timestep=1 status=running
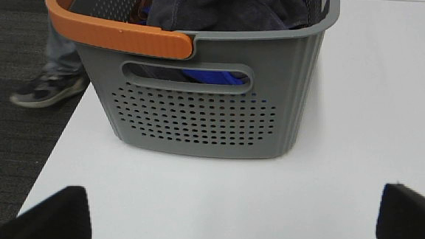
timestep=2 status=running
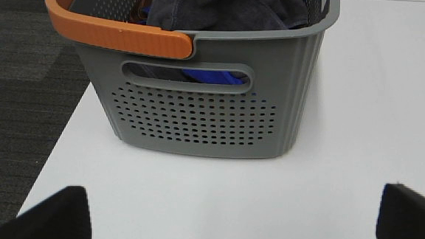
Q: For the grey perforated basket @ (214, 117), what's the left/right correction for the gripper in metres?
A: Left: 0.017 meters.
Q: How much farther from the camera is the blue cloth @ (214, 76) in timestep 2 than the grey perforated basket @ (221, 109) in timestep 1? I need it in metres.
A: 0.086 meters.
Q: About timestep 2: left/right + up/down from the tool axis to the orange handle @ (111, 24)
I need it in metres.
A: Left: 0.096 meters / up: 0.036 meters.
